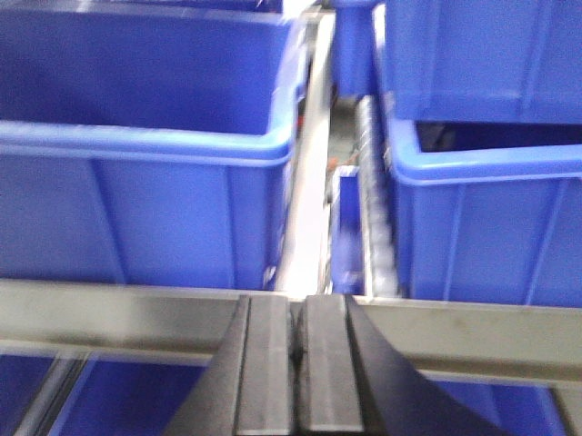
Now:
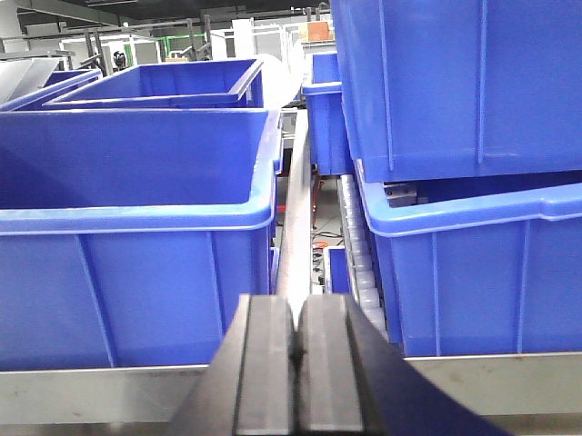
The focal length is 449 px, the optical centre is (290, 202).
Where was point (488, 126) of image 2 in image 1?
[540, 68]
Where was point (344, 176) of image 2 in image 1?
[366, 97]
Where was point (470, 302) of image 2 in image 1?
[487, 253]
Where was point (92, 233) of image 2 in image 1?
[103, 159]
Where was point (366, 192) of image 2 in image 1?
[395, 129]
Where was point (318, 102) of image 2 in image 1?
[347, 16]
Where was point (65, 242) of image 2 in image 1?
[73, 163]
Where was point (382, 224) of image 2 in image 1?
[408, 170]
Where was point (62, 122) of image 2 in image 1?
[67, 18]
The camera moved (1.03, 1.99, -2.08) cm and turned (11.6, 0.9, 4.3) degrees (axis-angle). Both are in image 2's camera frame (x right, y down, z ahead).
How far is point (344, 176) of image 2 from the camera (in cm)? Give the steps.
Match in image 1: (366, 97)
Lens distortion: small
With the camera's turn undone = (366, 97) rotated by (-11.6, -0.9, -4.3) degrees = (352, 185)
Shift in y = 185 - 176 = 9 px, too small to triangulate
Depth ≈ 83.6 cm
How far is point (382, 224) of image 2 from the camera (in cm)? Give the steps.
Match in image 1: (408, 170)
Lens distortion: small
With the camera's turn undone = (408, 170) rotated by (-11.6, -0.9, -4.3) degrees = (402, 253)
Shift in y = 253 - 224 = 29 px
Pixels from centre = 253 - 202 = 51 px
Depth = (focal length × move down - pixels from centre × move ahead) / shift = (449 × 1.99 - 51 × (-2.08)) / 29 = (893.51 - (-106.08)) / 29 = 999.59 / 29 = 34.5 cm
